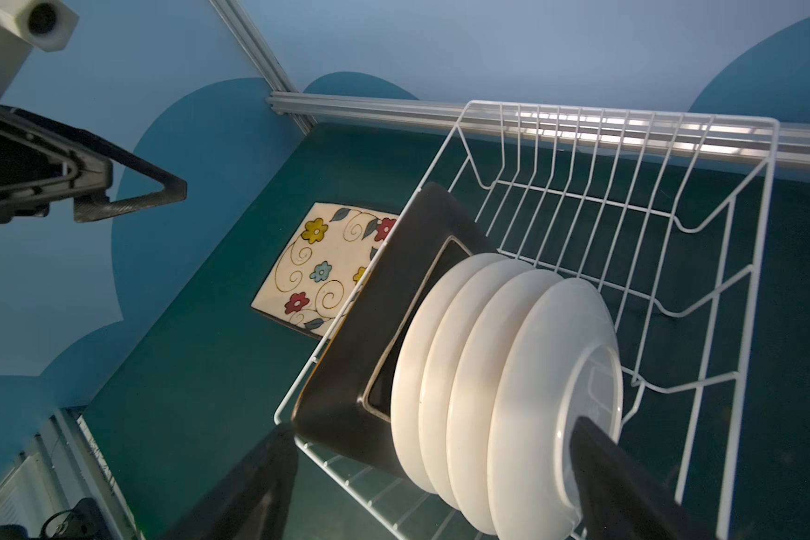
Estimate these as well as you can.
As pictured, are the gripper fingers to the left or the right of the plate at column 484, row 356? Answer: left
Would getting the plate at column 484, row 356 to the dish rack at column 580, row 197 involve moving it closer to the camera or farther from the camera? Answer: farther
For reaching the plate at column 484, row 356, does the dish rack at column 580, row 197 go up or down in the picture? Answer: down
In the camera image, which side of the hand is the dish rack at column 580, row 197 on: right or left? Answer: right
